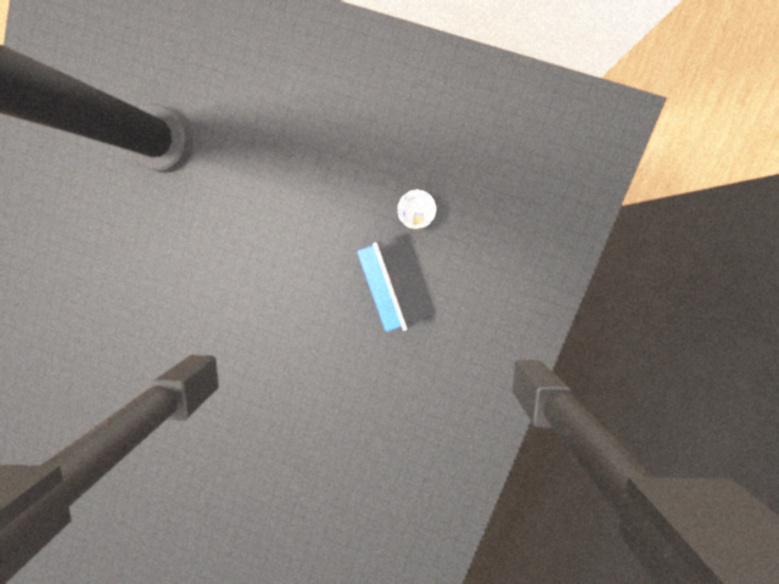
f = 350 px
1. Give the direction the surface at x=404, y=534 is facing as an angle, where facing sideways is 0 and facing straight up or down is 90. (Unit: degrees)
90
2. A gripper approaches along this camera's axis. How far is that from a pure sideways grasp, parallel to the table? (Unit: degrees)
81
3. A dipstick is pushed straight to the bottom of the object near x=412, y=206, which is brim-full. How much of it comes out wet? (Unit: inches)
1.2
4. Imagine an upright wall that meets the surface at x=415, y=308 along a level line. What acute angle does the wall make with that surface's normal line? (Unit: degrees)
56
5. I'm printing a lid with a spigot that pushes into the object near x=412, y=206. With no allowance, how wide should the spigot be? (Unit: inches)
1.8
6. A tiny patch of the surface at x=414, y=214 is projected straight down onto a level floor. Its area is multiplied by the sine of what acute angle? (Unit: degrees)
89
